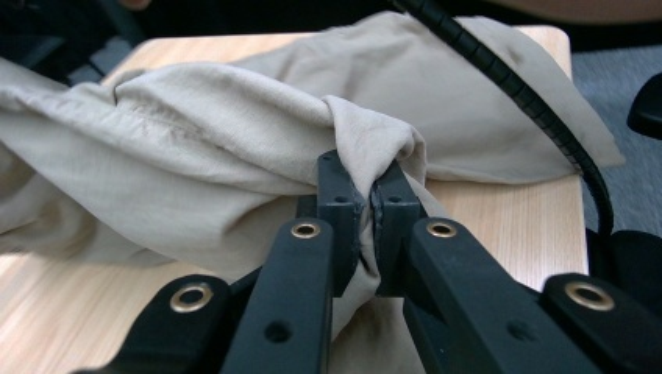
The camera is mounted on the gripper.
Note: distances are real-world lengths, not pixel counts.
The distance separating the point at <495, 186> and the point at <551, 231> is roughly 49 millimetres.
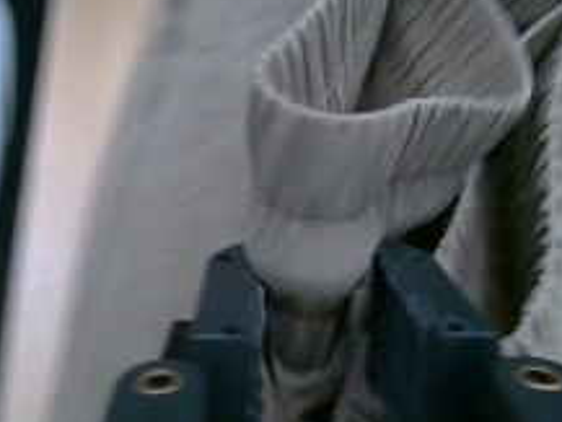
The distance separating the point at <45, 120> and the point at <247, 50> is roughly 87 millimetres.
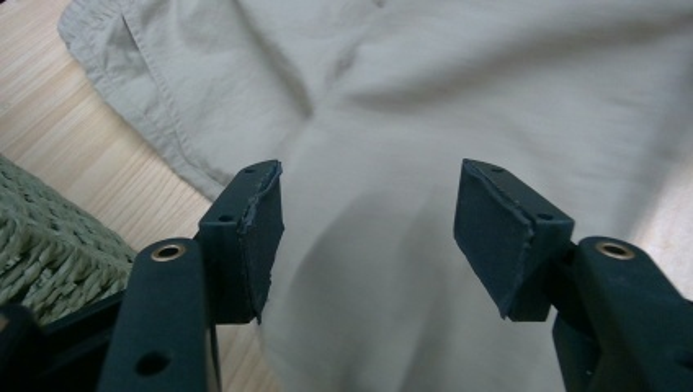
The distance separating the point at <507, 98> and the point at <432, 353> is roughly 141 millimetres.
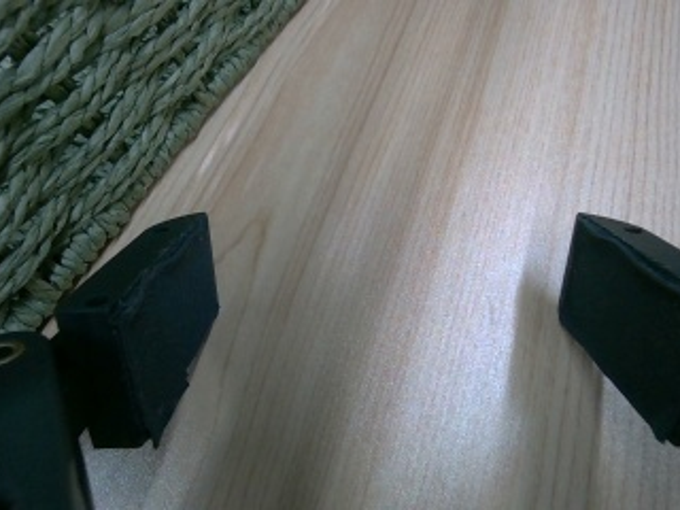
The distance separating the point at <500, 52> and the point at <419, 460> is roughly 142 millimetres.
